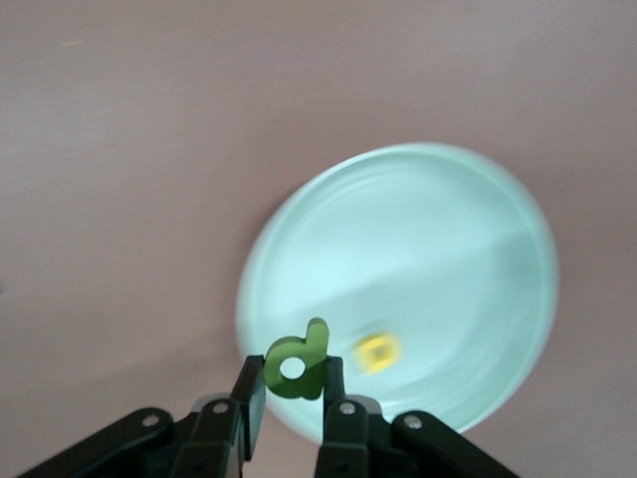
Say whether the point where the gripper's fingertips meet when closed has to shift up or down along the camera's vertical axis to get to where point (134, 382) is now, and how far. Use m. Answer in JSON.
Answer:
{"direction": "down", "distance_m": 0.032}

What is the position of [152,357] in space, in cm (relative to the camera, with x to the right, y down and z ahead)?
(-10.8, 7.5, 24.6)

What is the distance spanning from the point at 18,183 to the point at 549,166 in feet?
1.093

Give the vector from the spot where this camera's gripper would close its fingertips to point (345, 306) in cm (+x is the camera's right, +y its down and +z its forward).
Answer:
(2.7, -1.7, 9.0)

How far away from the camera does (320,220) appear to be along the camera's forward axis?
0.238 metres

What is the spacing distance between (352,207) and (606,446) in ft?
0.967

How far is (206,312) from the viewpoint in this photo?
0.246 meters

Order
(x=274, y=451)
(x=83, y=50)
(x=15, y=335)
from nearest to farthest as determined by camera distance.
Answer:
(x=83, y=50) < (x=15, y=335) < (x=274, y=451)

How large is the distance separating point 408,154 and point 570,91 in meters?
0.130

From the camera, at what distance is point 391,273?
10.03 inches

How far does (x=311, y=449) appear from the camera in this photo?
0.275 metres

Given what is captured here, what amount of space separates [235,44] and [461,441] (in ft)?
0.729

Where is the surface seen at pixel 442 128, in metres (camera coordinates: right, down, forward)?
(0.078, -0.072, 0.247)

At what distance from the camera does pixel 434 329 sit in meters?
0.267

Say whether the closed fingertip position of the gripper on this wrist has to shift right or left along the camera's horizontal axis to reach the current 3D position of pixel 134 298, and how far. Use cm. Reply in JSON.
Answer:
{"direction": "left", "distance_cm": 10.5}

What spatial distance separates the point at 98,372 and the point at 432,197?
0.241 m

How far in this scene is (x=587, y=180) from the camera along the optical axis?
269mm

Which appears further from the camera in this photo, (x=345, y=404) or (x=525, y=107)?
(x=525, y=107)

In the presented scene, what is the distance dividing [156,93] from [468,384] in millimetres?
277

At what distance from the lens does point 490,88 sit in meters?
0.247

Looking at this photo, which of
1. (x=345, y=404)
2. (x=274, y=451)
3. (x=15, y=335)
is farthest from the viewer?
(x=274, y=451)

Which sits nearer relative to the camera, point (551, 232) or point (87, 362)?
point (87, 362)

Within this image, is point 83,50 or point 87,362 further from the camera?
point 87,362

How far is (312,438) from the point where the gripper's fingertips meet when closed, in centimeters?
13.4

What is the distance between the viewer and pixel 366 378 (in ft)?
0.869

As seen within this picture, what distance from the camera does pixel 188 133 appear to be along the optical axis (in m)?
0.225

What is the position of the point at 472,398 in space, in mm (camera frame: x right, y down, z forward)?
(107, 111, 269)
